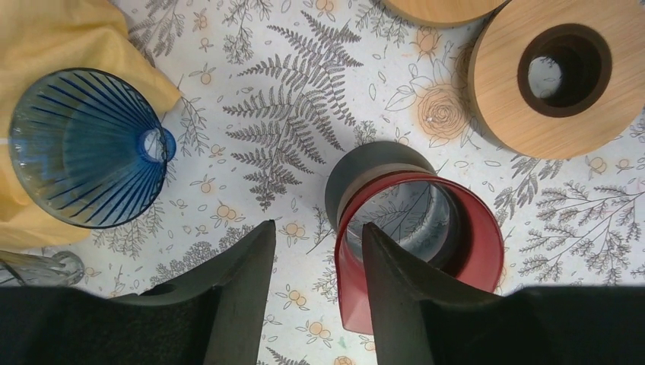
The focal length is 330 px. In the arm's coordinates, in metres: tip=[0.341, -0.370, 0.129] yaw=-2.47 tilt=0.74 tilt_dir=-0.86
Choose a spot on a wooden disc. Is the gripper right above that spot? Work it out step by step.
Wooden disc: at (449, 17)
Spot straight below the gripper: (326, 191)
Gap right in the picture: about 0.083 m
Gap up in the picture: about 0.122 m
Picture right, in the arm's axes = (cos(yaw), sin(yaw)) = (cos(-2.47), sin(-2.47)) = (-0.783, -0.622)
Picture up, in the arm's axes = (-sin(yaw), cos(yaw)) = (0.622, -0.783)
Move = gap right * picture right + gap up * picture up = 0.083 * (-0.783, -0.622) + 0.122 * (0.622, -0.783) = (0.011, -0.147) m
New position = tip + move = (0.341, -0.370) + (0.011, -0.147) = (0.352, -0.517) m
Distance to move = sqrt(0.011^2 + (-0.147)^2) = 0.147 m
Lined up (within 0.02 m)? 0.147 >= 0.02, so no
